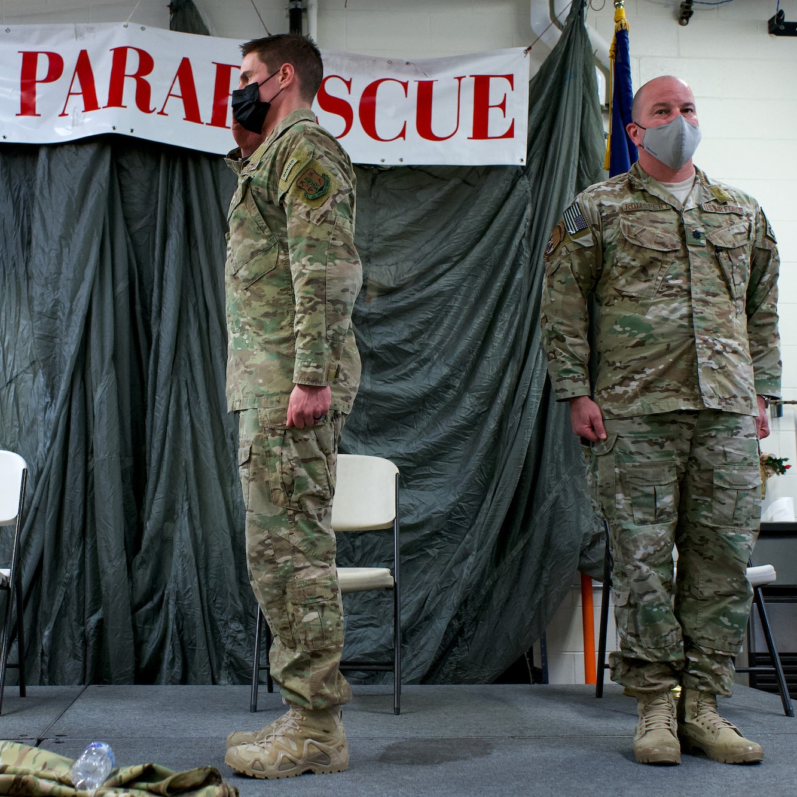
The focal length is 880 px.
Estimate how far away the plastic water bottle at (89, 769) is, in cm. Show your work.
Opposite edges: (110, 746), (75, 787)
Physical span ≈ 9.2 cm
Apparent span = sqrt((110 - 75)^2 + (787 - 746)^2) = 54 px
Depth = focal length * physical span / apparent span = 880 * 9.2 / 54 = 149.9 cm
